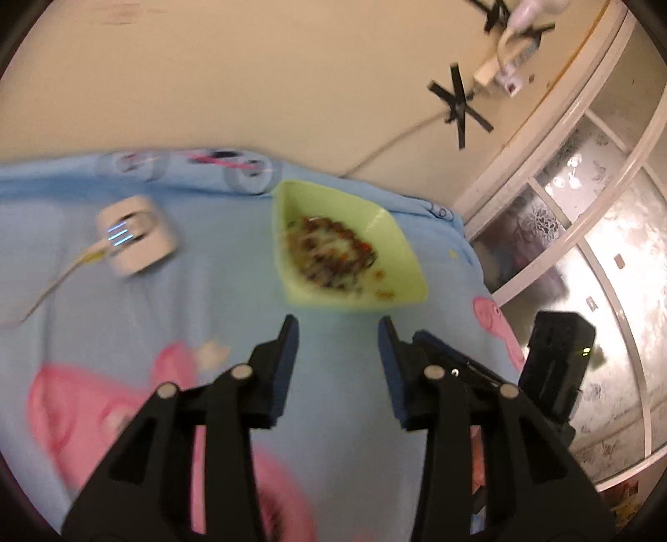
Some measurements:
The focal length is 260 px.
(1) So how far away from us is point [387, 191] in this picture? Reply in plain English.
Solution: Point [387, 191] sits about 44.8 cm away.
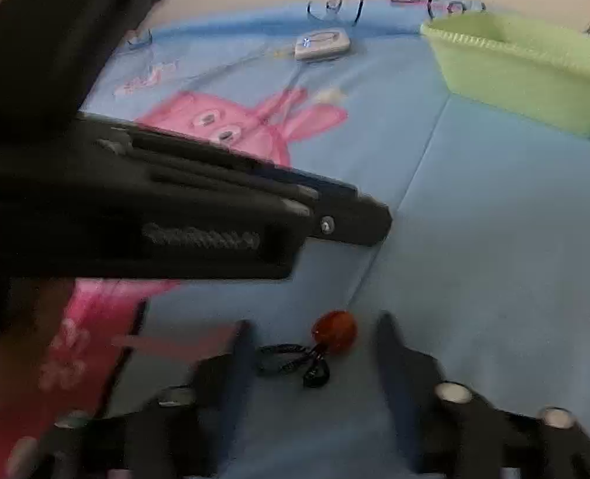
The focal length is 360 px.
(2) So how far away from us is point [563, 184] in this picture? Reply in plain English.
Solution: Point [563, 184] sits about 15.8 cm away.
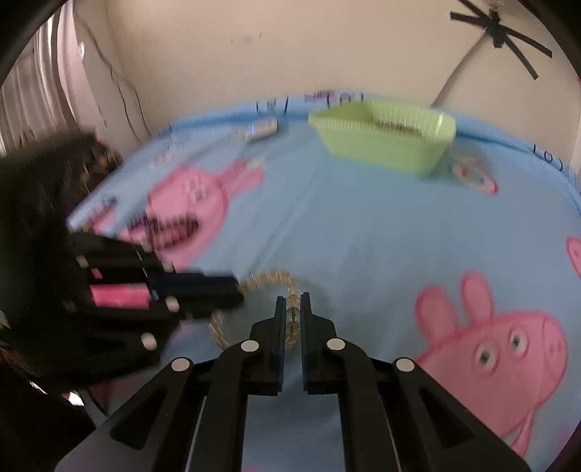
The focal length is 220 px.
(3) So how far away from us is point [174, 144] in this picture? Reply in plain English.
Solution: Point [174, 144] sits about 48.0 cm away.
